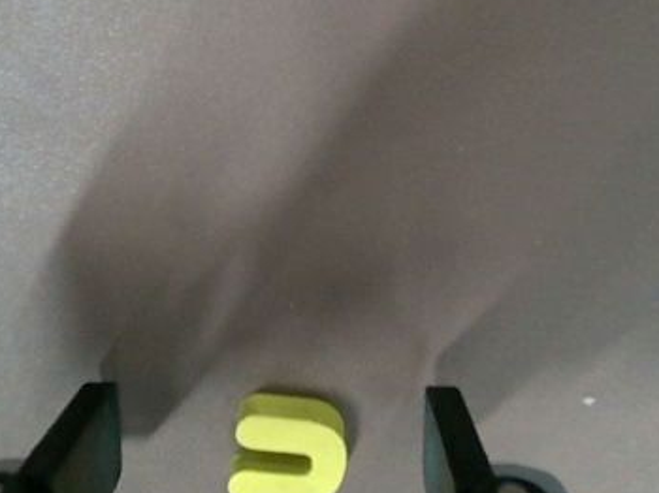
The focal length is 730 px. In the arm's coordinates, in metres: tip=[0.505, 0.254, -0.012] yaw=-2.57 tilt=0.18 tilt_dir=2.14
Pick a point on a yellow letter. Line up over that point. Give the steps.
Yellow letter: at (289, 465)
Where the gripper would land: (276, 418)
Offset right in the picture ≈ 0.003 m
Offset up in the picture ≈ -0.005 m
Picture right, in the arm's axes = (cos(yaw), sin(yaw)) = (cos(-2.57), sin(-2.57)) = (-0.841, -0.541)
Picture up, in the arm's axes = (-sin(yaw), cos(yaw)) = (0.541, -0.841)
Move = offset right × picture right + offset up × picture up = 0.003 × (-0.841, -0.541) + (-0.005) × (0.541, -0.841) = (-0.005, 0.003) m
Target = tip + move = (0.505, 0.254) + (-0.005, 0.003) = (0.500, 0.257) m
Distance to move = √((-0.005)² + 0.003²) = 0.006 m
Lined up to begin with (within 0.02 m)? 0.006 < 0.02, so yes
